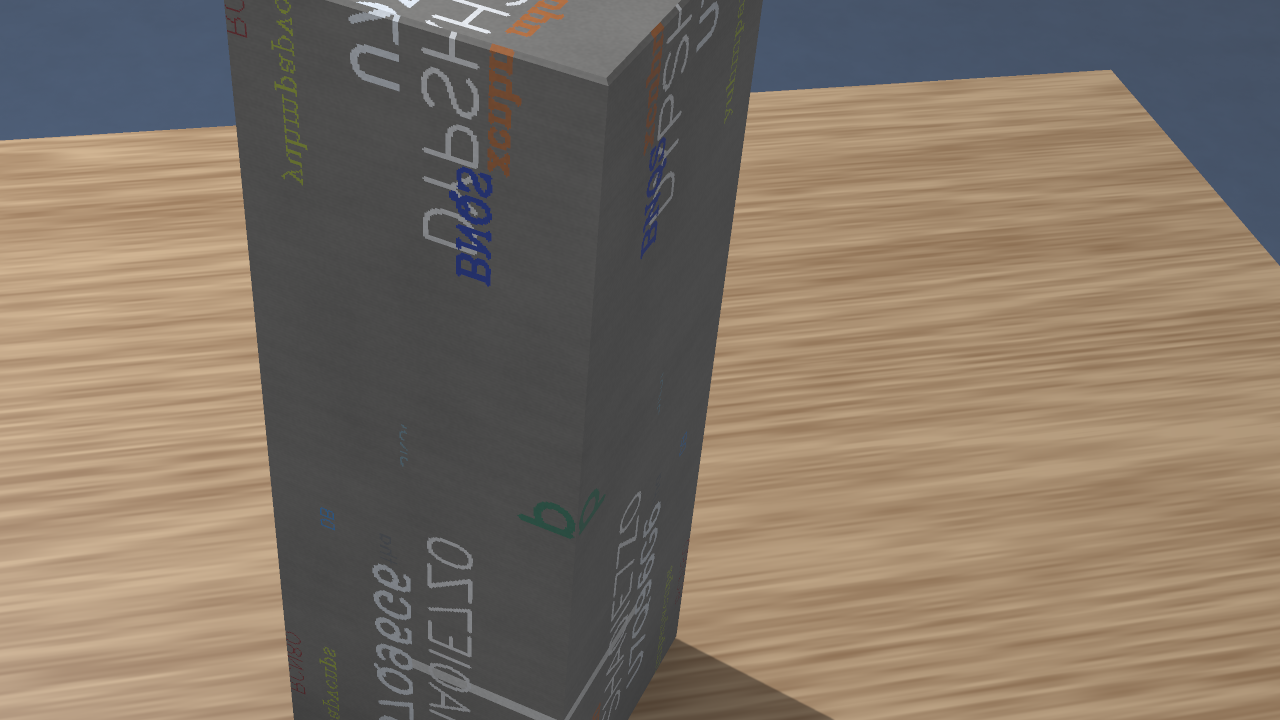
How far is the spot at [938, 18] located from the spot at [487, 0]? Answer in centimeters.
They're about 191.9 centimetres apart.
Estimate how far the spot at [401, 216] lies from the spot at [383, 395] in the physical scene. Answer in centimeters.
Roughly 4.4 centimetres.
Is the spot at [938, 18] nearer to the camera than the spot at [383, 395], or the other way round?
Going with the spot at [383, 395].
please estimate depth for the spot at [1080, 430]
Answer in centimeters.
Roughly 51.3 centimetres.
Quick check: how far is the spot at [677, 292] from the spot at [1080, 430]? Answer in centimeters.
About 22.8 centimetres, straight-line.
